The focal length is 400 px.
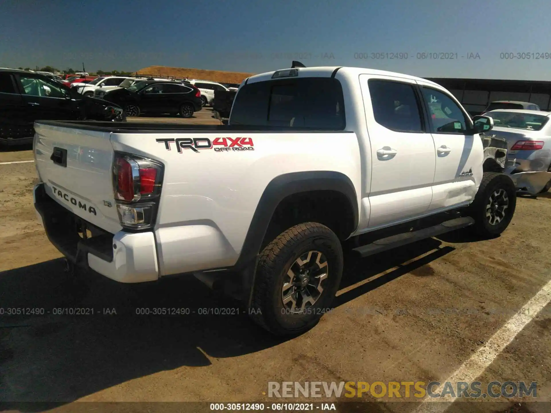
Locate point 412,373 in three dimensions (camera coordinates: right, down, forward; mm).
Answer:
(951, 1156, 2760)

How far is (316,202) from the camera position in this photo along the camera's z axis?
3.14 metres

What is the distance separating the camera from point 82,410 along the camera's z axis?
229cm

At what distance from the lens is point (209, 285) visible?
2615 mm

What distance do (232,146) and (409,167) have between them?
196cm

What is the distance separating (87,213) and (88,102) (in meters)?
9.20

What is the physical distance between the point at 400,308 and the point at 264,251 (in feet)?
5.21

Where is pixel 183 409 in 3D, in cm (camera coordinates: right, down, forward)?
(-54, 120, 234)

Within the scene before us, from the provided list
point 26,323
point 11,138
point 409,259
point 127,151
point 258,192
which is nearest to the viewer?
point 127,151

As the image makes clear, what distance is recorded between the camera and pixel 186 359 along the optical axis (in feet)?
9.20

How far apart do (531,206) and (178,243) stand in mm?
7277

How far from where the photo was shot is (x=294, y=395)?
254 centimetres

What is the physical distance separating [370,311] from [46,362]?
99.5 inches

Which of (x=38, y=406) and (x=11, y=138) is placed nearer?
(x=38, y=406)

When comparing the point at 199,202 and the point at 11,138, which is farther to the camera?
the point at 11,138

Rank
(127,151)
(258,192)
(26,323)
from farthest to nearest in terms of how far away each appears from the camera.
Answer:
(26,323) > (258,192) > (127,151)

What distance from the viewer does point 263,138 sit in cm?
260

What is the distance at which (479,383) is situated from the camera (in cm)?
270

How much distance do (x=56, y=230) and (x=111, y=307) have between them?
803 millimetres

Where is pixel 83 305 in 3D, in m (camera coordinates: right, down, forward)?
(-1.62, 0.84, 3.38)

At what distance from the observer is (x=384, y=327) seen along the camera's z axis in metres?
3.29

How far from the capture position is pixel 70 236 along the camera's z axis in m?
3.04
